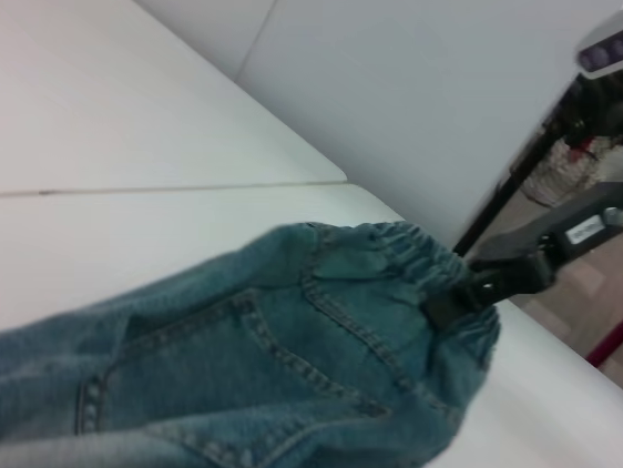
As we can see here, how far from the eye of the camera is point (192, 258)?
0.457 metres

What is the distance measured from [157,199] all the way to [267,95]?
45.6cm

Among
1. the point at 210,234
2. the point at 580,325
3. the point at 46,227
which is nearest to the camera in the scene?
the point at 46,227

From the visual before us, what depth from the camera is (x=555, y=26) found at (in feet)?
2.506

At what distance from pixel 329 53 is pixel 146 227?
0.496 m

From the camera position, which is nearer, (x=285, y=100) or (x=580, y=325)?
(x=285, y=100)

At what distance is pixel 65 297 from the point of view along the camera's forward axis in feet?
1.169

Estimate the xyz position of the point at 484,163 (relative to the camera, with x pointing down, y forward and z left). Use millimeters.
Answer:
(-85, 815, -209)

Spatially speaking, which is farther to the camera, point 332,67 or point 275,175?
point 332,67

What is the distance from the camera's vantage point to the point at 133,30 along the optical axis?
0.853 m

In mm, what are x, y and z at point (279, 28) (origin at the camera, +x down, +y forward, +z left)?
(-273, 904, 42)

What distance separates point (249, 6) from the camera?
91.5cm

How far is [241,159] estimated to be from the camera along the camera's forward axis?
2.211 feet

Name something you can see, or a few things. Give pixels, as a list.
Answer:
- waist (411, 251)

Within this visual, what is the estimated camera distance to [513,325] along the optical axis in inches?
27.04

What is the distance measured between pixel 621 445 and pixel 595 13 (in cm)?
45.6

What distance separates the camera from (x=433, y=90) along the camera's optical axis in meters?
0.827

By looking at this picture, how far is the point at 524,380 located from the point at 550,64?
381 millimetres
